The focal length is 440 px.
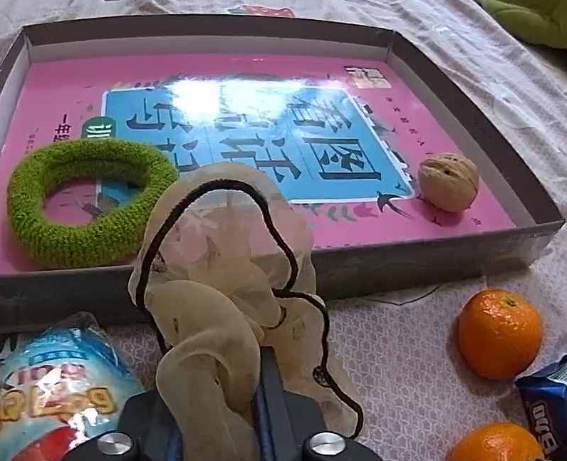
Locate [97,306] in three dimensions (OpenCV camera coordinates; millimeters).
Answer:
(-67, 28, 148)

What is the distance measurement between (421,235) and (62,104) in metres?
0.223

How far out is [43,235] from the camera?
152mm

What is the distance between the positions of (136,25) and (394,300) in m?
0.257

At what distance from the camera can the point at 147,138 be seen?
23.1cm

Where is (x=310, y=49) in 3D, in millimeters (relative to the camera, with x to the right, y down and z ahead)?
(24, -145, 334)

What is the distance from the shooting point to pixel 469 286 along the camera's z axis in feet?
0.681

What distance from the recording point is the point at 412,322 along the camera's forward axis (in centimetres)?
18.4

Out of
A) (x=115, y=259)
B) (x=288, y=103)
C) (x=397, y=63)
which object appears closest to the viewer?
(x=115, y=259)

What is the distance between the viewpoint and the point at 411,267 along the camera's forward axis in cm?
18.6

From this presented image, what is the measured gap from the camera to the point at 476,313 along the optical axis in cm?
17.1

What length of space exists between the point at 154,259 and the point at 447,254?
13.2 cm

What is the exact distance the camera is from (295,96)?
0.290 meters

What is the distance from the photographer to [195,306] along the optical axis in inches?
3.94

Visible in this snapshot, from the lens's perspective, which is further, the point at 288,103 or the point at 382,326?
the point at 288,103

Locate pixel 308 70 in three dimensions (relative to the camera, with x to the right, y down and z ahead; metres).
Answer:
(0.021, -0.122, 0.320)

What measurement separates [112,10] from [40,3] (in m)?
0.078

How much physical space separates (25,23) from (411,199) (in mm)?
341

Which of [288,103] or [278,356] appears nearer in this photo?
[278,356]

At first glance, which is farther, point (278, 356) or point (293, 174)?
point (293, 174)

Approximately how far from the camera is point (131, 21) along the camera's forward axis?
0.282 m

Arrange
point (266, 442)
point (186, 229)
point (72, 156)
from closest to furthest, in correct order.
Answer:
point (266, 442) < point (186, 229) < point (72, 156)

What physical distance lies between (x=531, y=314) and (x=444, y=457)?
0.233ft
